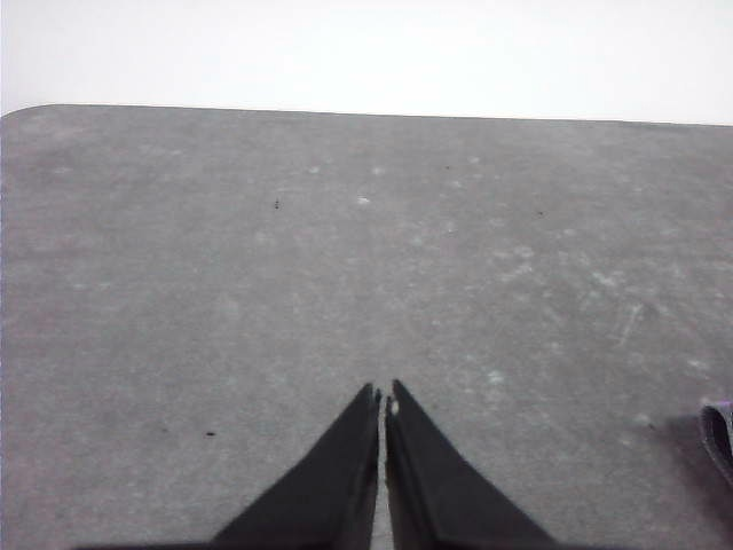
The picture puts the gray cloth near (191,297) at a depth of 13 in.
